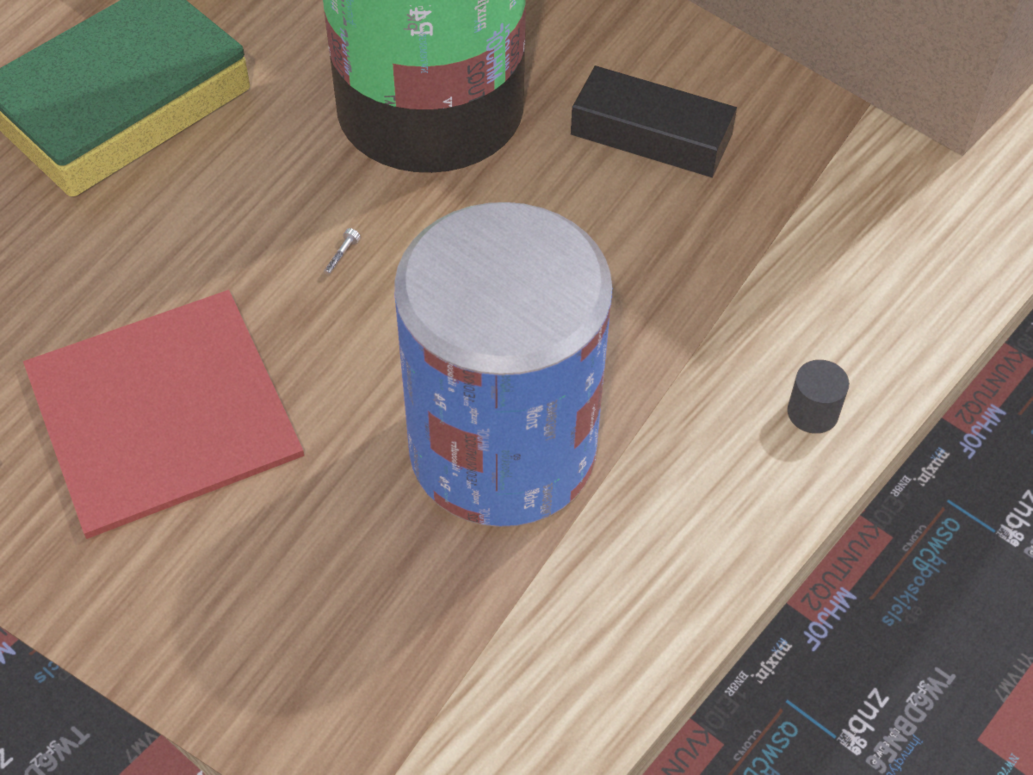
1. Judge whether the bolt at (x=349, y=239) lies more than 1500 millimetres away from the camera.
no
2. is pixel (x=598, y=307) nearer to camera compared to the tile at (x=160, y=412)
yes
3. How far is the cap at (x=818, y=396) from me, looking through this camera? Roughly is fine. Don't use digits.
five hundred ninety-three millimetres
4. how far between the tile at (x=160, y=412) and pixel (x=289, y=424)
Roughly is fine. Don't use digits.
fifty-two millimetres
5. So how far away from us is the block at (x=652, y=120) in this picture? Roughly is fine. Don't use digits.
six hundred seventy-nine millimetres
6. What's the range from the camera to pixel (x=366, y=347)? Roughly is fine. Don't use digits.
six hundred thirty-one millimetres
